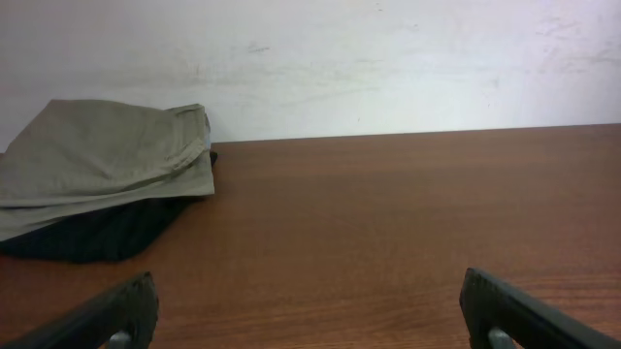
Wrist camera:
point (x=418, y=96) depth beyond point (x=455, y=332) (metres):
0.35
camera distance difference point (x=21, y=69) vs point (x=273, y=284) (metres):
0.22
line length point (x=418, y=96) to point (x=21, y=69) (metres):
0.72
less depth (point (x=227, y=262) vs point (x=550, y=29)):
point (x=227, y=262)
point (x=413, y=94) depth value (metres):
0.62
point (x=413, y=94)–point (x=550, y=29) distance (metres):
0.27
